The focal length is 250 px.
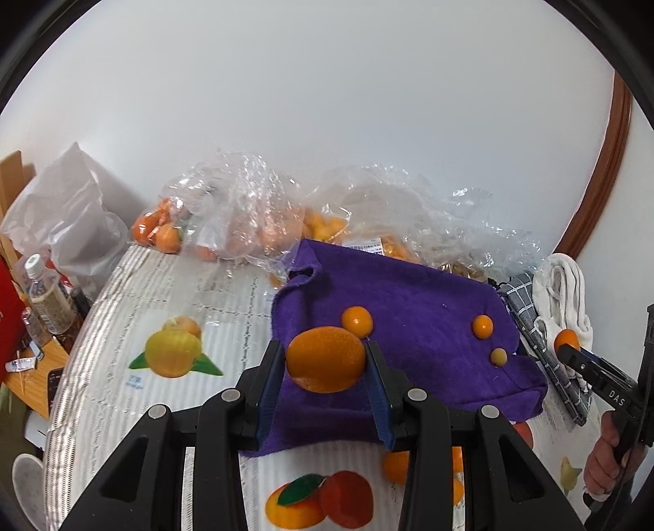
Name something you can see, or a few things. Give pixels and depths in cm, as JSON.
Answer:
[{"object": "purple towel", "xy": [408, 294], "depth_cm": 33.1}, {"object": "fruit-print tablecloth", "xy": [172, 310], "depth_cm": 21.8}, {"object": "orange tangerine", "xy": [326, 359], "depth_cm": 10.4}, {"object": "small brownish fruit", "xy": [498, 356], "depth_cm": 26.2}]

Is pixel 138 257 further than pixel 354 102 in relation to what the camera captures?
No

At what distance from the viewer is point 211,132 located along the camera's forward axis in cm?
30.4

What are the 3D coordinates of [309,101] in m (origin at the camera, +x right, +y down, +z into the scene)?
(-0.019, -0.260, 0.290)

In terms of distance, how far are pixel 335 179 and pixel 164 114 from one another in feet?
0.98

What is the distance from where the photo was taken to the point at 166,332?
0.653ft

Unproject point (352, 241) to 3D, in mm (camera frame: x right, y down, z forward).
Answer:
(40, -56, 331)

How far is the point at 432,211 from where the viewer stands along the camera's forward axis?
0.35 m

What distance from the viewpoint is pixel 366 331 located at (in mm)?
240

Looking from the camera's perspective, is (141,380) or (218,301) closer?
(141,380)

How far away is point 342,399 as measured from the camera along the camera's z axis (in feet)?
0.64

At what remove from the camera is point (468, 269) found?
0.37 meters

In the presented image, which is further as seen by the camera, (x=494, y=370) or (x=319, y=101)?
(x=319, y=101)

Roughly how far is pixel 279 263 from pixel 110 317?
19.6 centimetres

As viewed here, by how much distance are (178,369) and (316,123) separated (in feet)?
1.16

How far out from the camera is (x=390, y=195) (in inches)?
13.34

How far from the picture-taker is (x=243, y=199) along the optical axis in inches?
10.66

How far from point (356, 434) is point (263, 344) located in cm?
11.5
